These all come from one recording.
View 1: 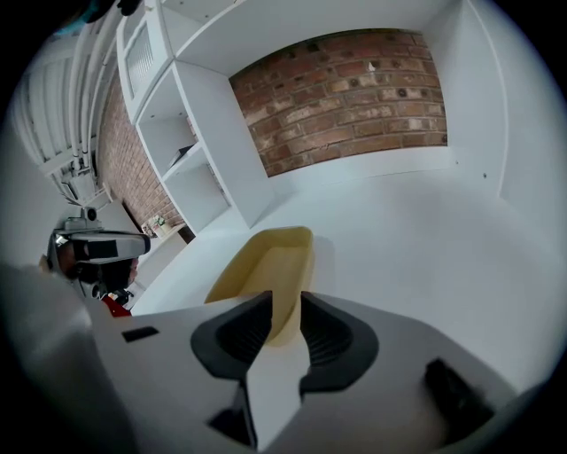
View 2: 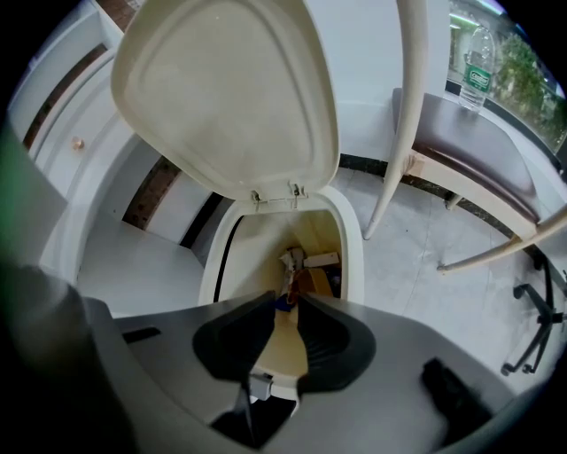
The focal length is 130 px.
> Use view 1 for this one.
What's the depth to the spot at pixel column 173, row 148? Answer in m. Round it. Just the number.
0.39
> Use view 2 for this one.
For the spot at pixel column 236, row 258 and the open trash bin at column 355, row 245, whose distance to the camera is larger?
spot at pixel column 236, row 258
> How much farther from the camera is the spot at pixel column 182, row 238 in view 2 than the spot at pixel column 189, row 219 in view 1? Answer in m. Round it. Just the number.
0.38
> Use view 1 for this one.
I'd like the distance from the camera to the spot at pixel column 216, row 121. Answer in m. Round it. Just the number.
0.28
